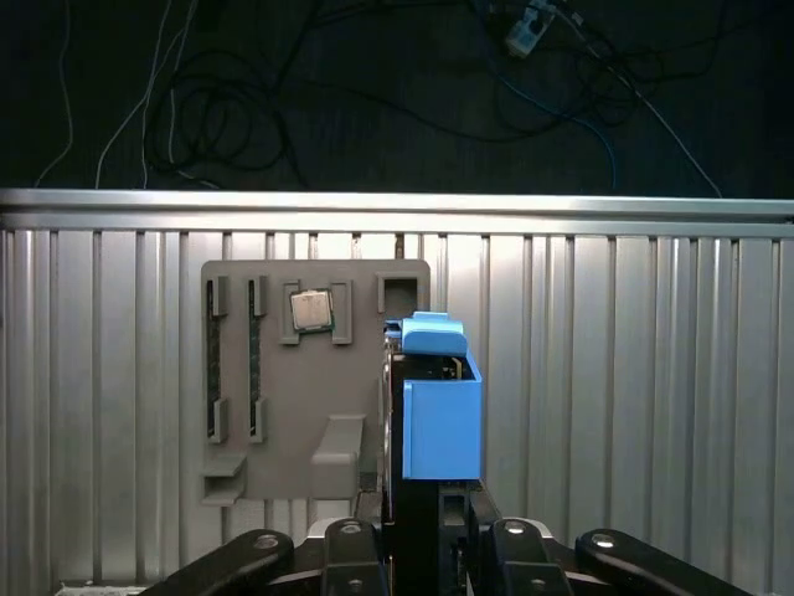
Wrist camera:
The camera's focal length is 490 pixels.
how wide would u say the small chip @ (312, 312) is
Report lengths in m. 0.035 m
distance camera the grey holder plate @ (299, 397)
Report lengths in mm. 447 mm
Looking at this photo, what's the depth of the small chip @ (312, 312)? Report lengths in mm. 434 mm
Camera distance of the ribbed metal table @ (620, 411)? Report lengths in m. 0.462 m
